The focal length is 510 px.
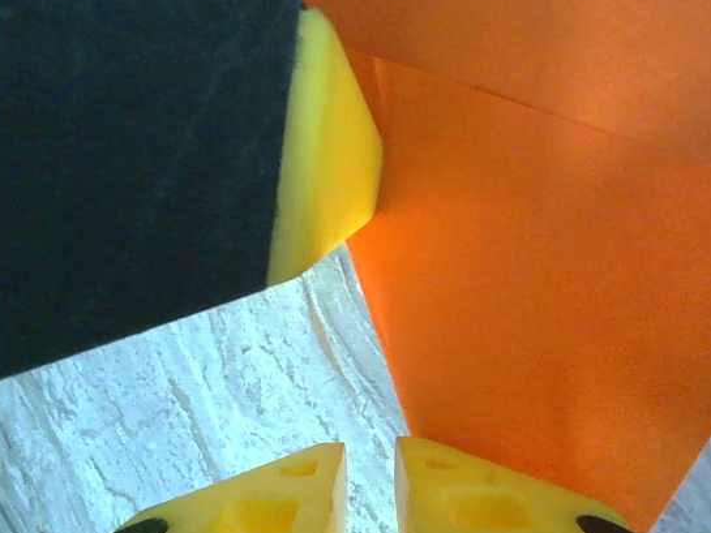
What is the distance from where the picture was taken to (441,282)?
0.09 metres

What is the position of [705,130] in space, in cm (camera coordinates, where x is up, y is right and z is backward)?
(1.9, 4.8, -6.9)

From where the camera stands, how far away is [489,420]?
9.0 centimetres

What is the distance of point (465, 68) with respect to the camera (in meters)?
0.09

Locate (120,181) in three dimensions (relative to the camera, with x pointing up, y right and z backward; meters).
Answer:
(0.009, -0.024, -0.053)

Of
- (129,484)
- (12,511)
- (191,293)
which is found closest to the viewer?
(191,293)

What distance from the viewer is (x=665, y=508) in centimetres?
7.8

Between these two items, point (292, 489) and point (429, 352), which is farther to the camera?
point (429, 352)

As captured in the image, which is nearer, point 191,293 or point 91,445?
point 191,293

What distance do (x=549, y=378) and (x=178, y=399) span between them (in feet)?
0.34

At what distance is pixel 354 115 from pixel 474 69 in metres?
0.02

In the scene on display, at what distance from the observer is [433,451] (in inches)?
3.25

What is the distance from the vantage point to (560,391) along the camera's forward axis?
83mm

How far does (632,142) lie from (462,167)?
2.6 cm

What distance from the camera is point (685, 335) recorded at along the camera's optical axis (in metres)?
0.07

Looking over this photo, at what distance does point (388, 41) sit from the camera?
3.69 inches

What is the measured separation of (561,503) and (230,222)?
0.06m

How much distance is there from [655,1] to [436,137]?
0.04m

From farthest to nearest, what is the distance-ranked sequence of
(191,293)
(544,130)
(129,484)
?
(129,484) → (544,130) → (191,293)

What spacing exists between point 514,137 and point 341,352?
0.06 metres

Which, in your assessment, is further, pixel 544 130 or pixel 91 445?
pixel 91 445

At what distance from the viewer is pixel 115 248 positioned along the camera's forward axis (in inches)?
2.12

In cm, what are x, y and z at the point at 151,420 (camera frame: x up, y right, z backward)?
(-4.6, -6.1, -15.3)
